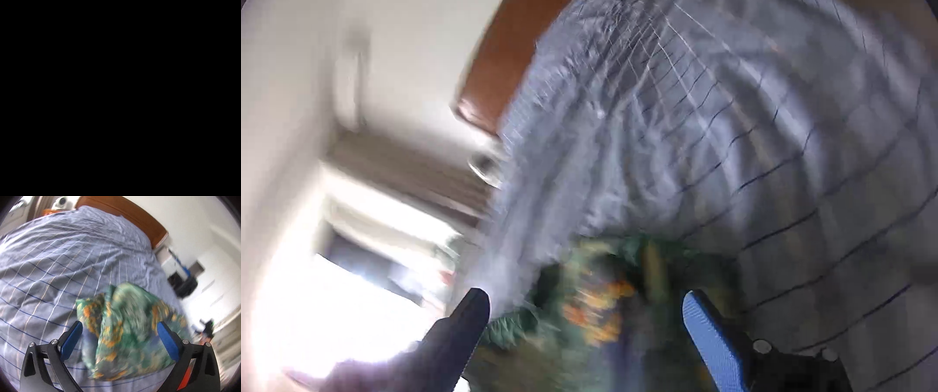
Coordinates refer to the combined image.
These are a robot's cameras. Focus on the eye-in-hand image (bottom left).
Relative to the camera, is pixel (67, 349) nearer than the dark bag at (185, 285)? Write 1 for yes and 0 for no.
1

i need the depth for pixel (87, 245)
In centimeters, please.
Roughly 43.1 cm.

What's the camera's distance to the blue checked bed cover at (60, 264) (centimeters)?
Roughly 26.8 cm.

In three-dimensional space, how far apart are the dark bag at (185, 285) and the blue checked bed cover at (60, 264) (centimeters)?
Roughly 221.6 cm.

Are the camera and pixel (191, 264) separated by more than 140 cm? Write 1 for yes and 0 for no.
1

